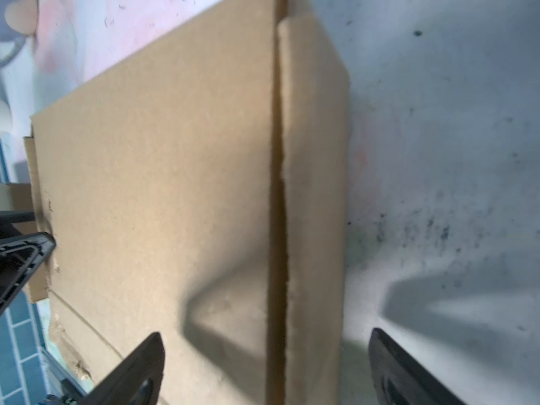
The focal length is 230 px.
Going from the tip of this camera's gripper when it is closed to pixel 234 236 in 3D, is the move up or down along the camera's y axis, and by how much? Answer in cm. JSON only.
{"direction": "up", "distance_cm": 4.3}

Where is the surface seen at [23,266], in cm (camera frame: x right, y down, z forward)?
(-22.4, 5.5, 19.8)

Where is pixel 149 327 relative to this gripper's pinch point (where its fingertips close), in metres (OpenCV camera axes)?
(-0.059, 0.008, 0.024)

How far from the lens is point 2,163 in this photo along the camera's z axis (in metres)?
0.58

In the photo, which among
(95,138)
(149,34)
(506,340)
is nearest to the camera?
(506,340)

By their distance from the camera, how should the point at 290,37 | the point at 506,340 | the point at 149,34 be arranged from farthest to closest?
the point at 149,34 > the point at 506,340 > the point at 290,37

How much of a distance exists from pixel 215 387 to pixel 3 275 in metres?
0.24

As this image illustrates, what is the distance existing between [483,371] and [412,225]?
0.06 metres

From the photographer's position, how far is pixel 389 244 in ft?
0.34

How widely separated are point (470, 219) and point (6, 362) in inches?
36.97

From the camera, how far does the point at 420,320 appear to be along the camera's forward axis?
98mm

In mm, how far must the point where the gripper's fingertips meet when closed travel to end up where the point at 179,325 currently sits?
38

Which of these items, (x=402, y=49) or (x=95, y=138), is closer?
(x=402, y=49)

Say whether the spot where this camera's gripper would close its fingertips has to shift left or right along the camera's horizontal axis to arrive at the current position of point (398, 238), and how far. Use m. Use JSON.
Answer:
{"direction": "right", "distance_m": 0.059}

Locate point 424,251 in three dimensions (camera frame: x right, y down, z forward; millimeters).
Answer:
(63, 19, 95)

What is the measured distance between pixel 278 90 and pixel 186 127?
39 millimetres

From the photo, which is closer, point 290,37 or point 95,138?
point 290,37

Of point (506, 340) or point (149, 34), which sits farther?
point (149, 34)

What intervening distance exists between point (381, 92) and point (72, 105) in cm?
18.5

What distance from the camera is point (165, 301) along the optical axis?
0.341 feet

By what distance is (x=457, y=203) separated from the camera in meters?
0.09

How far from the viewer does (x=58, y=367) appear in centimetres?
50.9

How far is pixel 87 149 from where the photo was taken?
140 mm

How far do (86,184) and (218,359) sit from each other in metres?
0.14

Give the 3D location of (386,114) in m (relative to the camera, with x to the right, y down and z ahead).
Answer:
(0.048, -0.034, 0.098)

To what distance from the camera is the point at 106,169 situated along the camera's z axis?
126 mm

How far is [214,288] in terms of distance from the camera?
84mm
